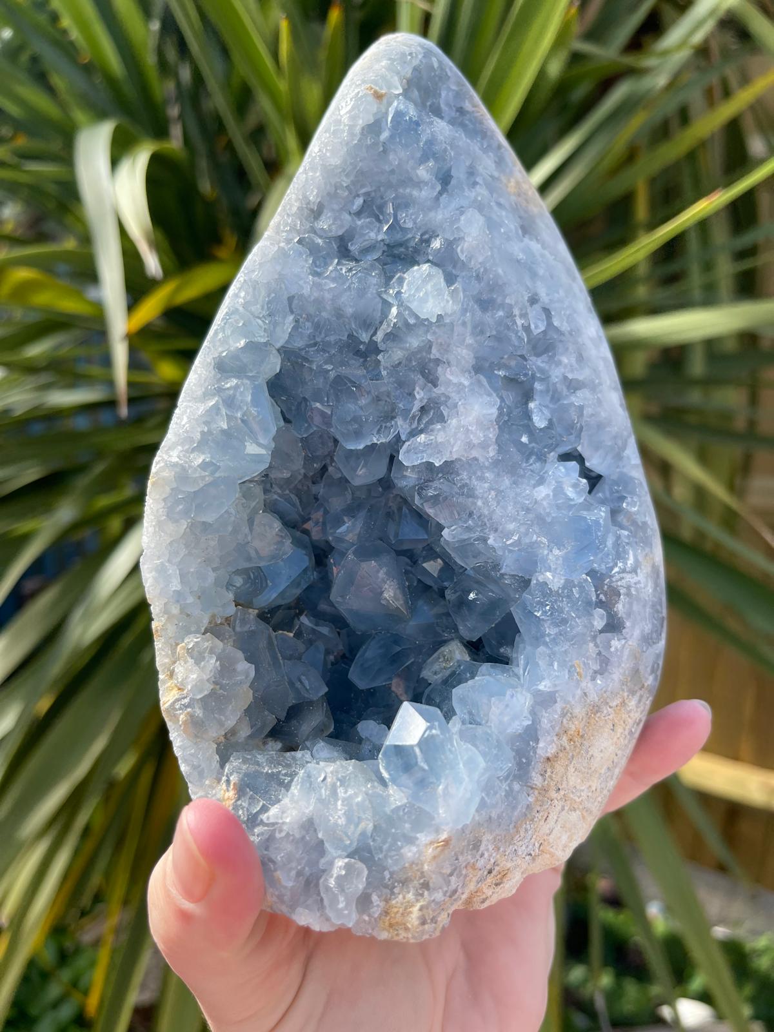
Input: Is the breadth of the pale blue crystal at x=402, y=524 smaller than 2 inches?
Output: Nope
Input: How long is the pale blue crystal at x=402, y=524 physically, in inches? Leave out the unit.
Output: 6
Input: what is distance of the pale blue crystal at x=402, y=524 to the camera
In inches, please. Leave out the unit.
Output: 9
